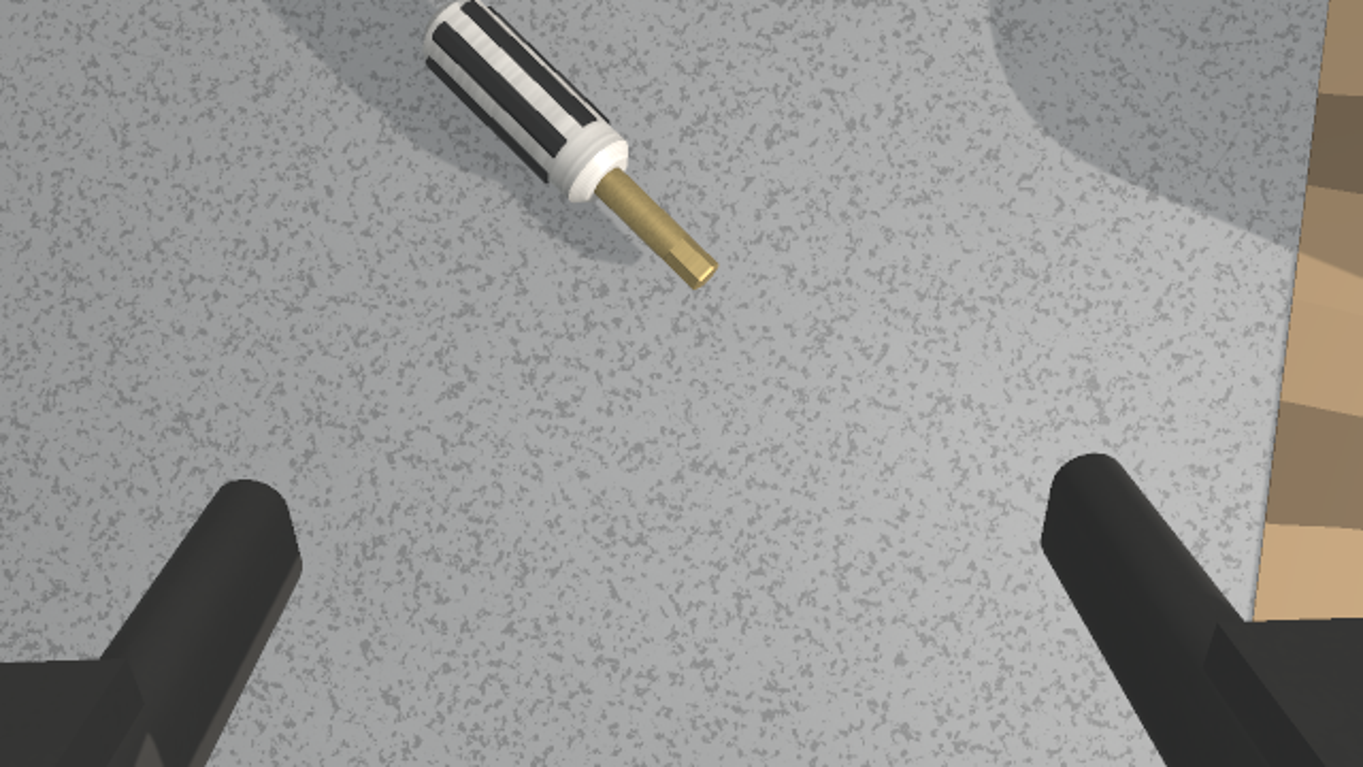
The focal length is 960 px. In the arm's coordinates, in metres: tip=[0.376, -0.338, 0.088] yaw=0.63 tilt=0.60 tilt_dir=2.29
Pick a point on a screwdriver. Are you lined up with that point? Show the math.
Screwdriver: pixel (550, 124)
Where the gripper would land if lowered straight down: (695, 502)
Offset right in the image ≈ -0.030 m
Offset up in the image ≈ 0.086 m
Image right, in the arm's axes = (cos(yaw), sin(yaw)) = (cos(0.63), sin(0.63)) = (0.808, 0.589)
Image up, in the arm's axes = (-sin(yaw), cos(yaw)) = (-0.589, 0.808)
Move = offset right · image right + offset up · image up = -0.030 · (0.808, 0.589) + 0.086 · (-0.589, 0.808) = (-0.075, 0.052) m
New position = tip + move = (0.376, -0.338) + (-0.075, 0.052) = (0.301, -0.286) m
Distance to move = √((-0.075)² + 0.052²) = 0.091 m
Lined up (within 0.02 m)? 0.091 ≥ 0.02, so no
